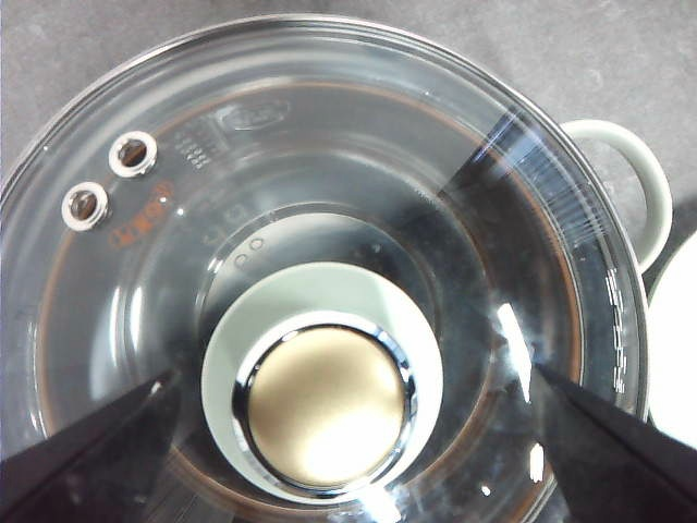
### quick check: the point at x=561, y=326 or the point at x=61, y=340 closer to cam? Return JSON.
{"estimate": "point at x=61, y=340"}

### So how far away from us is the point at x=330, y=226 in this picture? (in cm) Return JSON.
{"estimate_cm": 23.6}

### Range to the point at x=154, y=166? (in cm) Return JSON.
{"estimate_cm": 17.1}

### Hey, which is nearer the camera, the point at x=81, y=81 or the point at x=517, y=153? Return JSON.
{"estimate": "point at x=517, y=153"}

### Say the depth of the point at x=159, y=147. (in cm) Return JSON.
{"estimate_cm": 17.2}

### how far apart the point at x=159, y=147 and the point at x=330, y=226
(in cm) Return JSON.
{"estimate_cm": 8.8}

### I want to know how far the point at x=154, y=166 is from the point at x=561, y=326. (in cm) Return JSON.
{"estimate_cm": 17.2}

